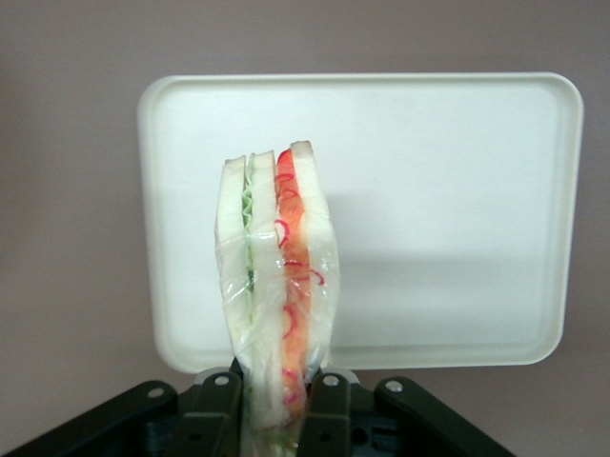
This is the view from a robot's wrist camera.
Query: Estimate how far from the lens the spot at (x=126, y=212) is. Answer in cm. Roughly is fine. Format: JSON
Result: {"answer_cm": 33}
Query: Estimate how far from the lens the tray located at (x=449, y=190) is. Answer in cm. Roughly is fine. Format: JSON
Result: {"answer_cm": 33}
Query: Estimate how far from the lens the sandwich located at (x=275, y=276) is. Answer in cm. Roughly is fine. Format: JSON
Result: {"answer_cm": 14}
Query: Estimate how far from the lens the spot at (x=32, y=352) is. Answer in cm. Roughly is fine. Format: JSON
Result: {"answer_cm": 35}
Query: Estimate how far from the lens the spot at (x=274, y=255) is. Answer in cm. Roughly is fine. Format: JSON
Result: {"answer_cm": 14}
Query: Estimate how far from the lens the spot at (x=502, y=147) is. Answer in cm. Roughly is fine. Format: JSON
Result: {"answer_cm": 33}
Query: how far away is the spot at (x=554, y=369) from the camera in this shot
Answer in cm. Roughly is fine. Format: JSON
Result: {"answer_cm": 36}
